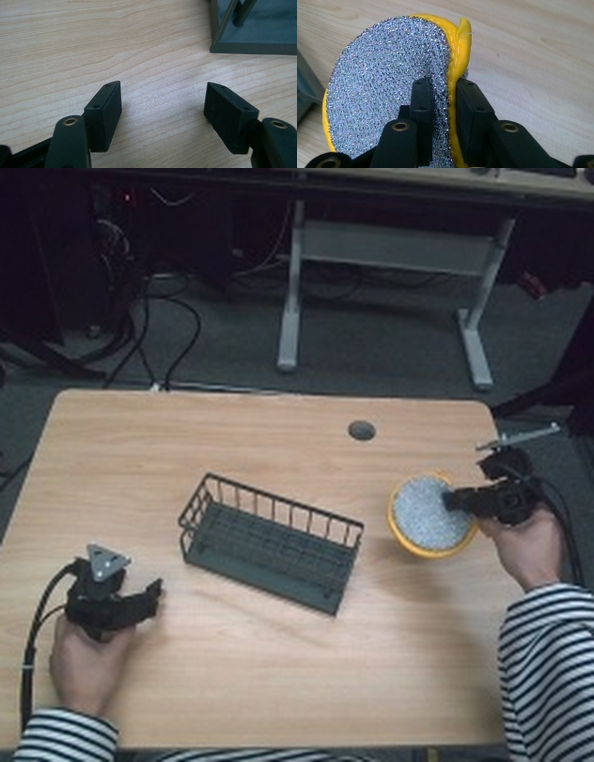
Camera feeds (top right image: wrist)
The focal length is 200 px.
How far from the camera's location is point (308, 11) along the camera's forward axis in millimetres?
265

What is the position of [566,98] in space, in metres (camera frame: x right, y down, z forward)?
(0.120, 0.014, 0.216)

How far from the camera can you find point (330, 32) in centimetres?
25.3

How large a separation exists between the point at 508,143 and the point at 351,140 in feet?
0.271

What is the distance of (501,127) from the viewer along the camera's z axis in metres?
0.076

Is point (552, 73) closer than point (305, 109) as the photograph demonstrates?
No

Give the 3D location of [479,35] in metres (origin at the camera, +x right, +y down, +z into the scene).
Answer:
(0.038, -0.057, 0.242)

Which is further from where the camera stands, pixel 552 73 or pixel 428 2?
pixel 428 2

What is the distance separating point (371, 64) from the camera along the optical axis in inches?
4.42

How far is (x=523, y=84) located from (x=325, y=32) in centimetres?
24.9

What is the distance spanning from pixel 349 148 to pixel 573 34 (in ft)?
0.823

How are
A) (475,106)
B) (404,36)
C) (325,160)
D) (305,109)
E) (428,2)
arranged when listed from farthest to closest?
(428,2) → (305,109) → (404,36) → (475,106) → (325,160)

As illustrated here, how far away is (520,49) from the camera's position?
0.235 m

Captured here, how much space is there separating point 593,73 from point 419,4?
0.209 m

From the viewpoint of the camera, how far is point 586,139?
203mm

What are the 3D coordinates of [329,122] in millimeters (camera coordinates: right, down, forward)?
(-69, 23, 115)

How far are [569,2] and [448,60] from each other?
0.733 ft

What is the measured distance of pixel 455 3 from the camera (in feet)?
0.849

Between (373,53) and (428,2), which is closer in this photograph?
(373,53)

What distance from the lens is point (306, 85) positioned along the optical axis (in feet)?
0.625

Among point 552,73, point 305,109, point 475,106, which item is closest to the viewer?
point 475,106

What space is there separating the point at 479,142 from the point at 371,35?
0.083 m

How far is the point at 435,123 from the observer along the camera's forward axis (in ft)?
0.309
